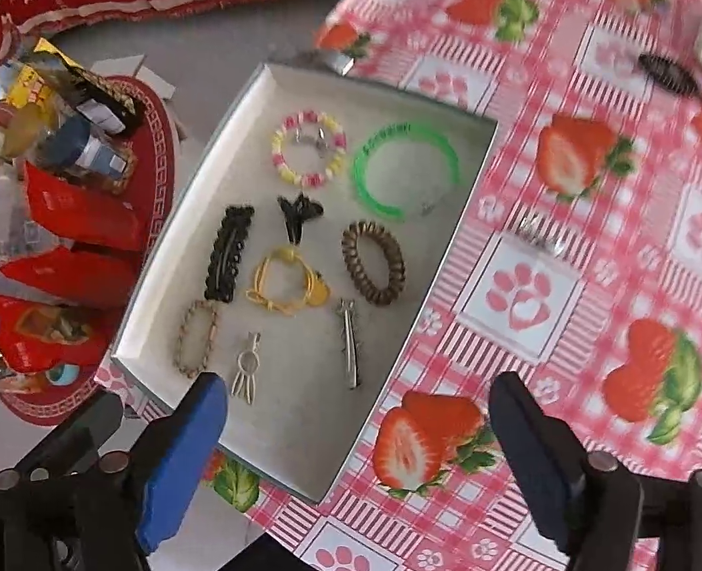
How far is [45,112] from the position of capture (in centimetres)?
55.0

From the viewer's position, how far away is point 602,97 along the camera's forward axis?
0.275 metres

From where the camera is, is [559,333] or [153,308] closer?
[559,333]

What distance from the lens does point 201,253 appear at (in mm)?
333

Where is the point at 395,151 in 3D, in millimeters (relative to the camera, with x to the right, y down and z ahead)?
(34, -101, 300)

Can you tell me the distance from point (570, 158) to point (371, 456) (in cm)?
27.0

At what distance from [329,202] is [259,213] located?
0.059 m

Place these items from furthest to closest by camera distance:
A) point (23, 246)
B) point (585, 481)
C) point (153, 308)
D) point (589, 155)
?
point (23, 246) > point (153, 308) > point (589, 155) > point (585, 481)

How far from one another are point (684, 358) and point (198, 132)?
3.856 ft

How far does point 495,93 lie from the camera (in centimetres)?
30.0

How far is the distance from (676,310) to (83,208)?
704 mm

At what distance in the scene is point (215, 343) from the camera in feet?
1.028

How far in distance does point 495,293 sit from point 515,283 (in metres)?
0.017

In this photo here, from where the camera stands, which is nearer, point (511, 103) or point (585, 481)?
point (585, 481)

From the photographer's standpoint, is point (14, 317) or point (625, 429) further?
point (14, 317)

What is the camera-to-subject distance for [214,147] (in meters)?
0.318

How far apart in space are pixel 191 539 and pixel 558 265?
110.6cm

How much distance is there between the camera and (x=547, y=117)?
0.285 meters

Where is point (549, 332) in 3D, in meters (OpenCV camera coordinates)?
(0.138, 0.033, 0.261)

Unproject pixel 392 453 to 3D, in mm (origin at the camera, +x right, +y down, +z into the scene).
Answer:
(29, 120, 274)

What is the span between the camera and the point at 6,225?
1.818ft

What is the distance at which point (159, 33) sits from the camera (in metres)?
1.202

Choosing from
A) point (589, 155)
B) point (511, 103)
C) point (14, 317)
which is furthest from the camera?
point (14, 317)
